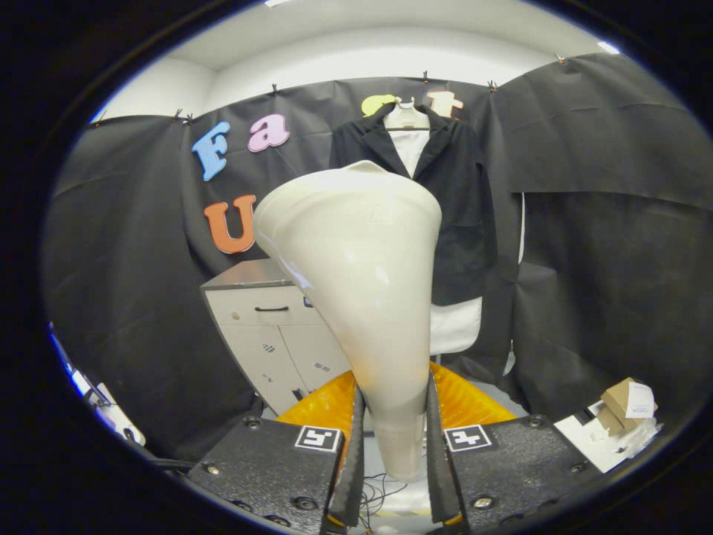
> If you stretched a string from the pale cabinet at (267, 326) straight to the white hem at (457, 326), how long would it be?
Roughly 23.8 in.
> If you stretched a string from pixel (394, 143) straight to the black jacket at (460, 208), how long would it be?
Roughly 10.8 in.
> If you stretched a string from pixel (454, 278) straight to the white shirt at (411, 145), how long would it be?
Roughly 17.2 in.
> If you stretched a string from pixel (270, 180) straight to pixel (460, 125), how long would it be?
Roughly 32.7 in.
> If you stretched a string from pixel (534, 212) straight to pixel (463, 246), how long would it be?
Roughly 26.8 in.
> How much depth separates the black jacket at (460, 208) from the pale cabinet at (267, 326)?
About 5.7 in.
> What distance is the white hem at (457, 326) from the camera at?
The depth is 26.4 in.
> Along the viewing direction, how far away is pixel (466, 397)?
Pixel (466, 397) sits about 3.4 in away.
